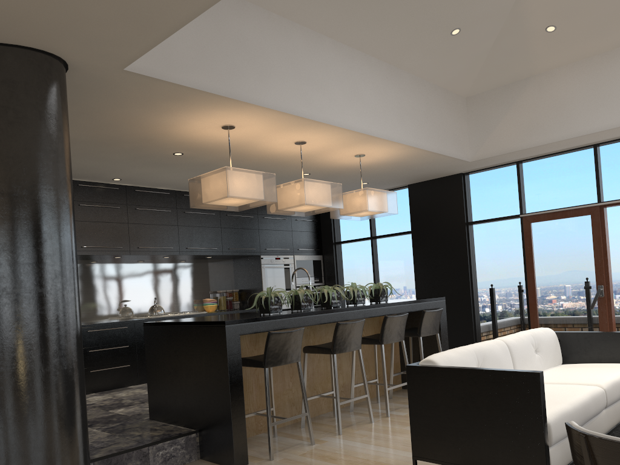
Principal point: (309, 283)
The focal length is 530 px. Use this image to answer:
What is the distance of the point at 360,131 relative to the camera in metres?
5.17

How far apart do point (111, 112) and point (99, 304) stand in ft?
11.7

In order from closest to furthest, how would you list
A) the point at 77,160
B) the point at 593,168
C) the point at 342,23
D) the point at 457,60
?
the point at 342,23
the point at 77,160
the point at 457,60
the point at 593,168

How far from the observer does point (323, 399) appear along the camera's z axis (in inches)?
212

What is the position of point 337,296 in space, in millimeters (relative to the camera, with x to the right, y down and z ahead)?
(264, 121, 5117)

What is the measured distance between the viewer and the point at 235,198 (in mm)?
4571

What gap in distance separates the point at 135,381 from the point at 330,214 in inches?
126

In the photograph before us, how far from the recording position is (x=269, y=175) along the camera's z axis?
4658 mm

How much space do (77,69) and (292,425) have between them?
338cm

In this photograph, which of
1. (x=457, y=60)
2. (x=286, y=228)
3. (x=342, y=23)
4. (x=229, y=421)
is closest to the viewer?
(x=229, y=421)

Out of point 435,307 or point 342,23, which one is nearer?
point 342,23

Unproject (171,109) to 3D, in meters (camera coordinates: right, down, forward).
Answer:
(-1.08, -1.37, 4.18)

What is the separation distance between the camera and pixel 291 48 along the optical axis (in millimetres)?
4543

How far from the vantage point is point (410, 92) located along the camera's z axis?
5.85 metres

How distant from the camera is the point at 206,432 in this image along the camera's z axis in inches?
160

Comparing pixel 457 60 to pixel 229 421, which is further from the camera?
pixel 457 60

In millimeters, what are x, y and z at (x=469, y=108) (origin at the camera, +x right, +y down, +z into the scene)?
(2016, -2220, 6755)

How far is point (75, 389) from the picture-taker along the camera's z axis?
10.3ft

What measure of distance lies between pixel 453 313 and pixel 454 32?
3728 mm

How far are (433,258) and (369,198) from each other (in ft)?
8.05

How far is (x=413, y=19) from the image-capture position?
500cm

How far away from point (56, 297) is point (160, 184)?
405cm

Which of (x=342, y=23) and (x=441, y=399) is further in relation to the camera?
(x=342, y=23)
